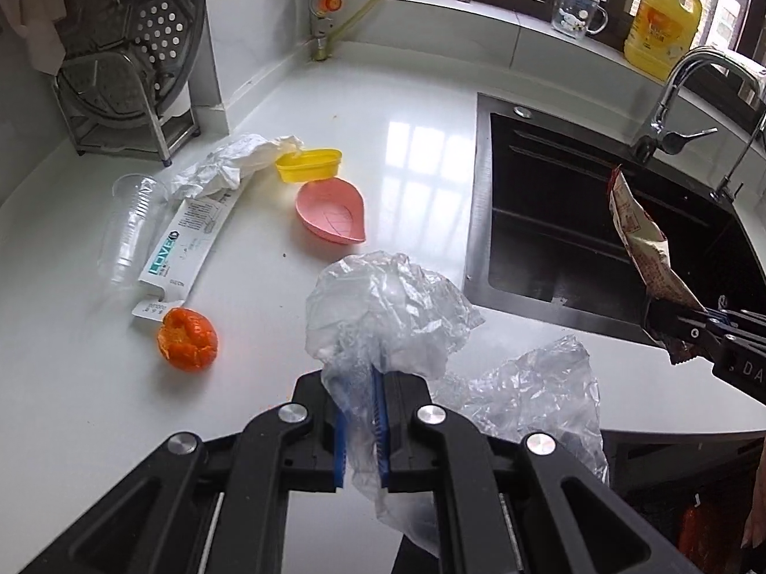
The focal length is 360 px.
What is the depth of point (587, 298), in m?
0.545
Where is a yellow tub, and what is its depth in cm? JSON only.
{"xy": [310, 164], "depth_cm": 33.4}
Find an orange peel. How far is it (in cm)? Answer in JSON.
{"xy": [186, 338], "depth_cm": 22.5}
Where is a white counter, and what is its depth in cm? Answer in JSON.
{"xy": [407, 145], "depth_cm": 43.5}
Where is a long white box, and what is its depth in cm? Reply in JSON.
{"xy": [186, 238], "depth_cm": 29.6}
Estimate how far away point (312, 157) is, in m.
0.362
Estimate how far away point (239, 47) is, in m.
0.410
